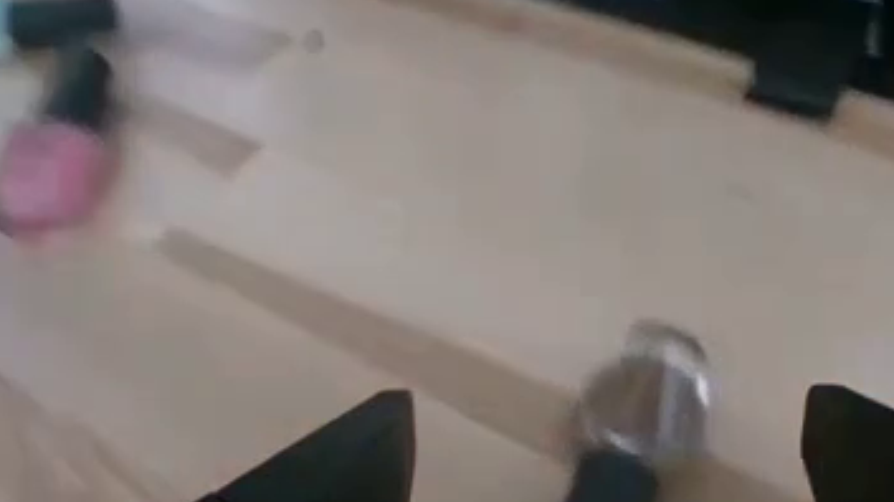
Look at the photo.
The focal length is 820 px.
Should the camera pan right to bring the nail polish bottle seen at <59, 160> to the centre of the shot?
no

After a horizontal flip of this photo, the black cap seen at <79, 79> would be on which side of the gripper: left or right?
right

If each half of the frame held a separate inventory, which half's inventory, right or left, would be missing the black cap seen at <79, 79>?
right

